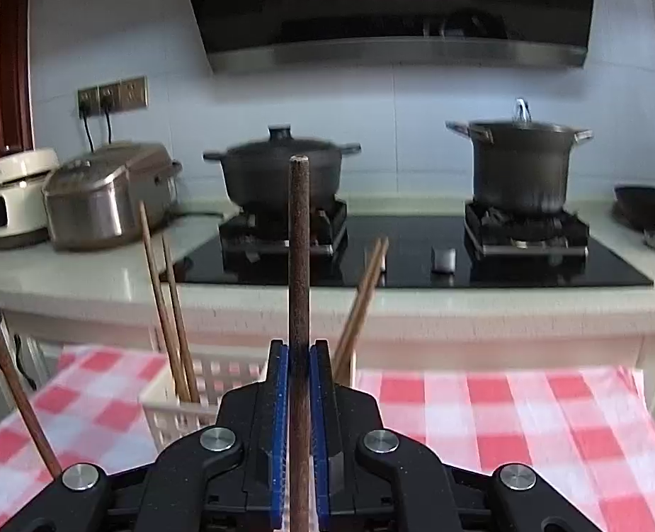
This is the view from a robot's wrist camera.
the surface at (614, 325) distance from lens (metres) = 0.49
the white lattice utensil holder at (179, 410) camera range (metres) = 0.28
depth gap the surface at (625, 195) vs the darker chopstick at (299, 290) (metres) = 0.74
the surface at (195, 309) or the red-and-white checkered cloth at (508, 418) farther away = surface at (195, 309)
